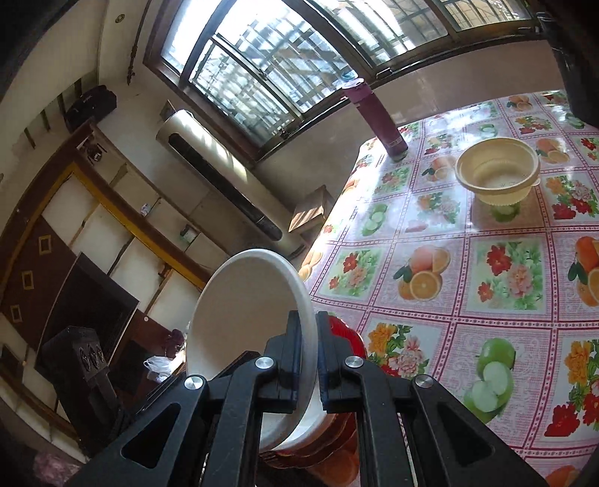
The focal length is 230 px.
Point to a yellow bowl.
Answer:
(498,171)

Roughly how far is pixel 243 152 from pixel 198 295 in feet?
4.560

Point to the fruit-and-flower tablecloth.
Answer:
(505, 277)

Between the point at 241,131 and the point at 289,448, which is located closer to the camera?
the point at 289,448

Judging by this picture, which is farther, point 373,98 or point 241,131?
point 241,131

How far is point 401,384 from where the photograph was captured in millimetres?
69

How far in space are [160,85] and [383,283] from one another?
254.9 cm

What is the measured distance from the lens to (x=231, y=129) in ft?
6.020

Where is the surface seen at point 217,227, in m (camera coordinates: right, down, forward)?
(-0.823, -0.279, 2.038)

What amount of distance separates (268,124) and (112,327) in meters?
2.194

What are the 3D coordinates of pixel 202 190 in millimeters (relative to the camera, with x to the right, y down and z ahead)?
(-961, -623, 1932)

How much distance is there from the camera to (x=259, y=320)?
0.570ft

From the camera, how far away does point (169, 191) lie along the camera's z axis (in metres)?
1.713

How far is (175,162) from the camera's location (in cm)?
173.7

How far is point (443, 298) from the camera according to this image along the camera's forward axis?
23.8 cm

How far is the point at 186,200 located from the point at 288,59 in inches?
56.95

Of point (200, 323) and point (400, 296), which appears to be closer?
point (200, 323)

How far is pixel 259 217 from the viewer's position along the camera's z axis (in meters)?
1.985

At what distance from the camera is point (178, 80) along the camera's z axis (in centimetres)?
144.1
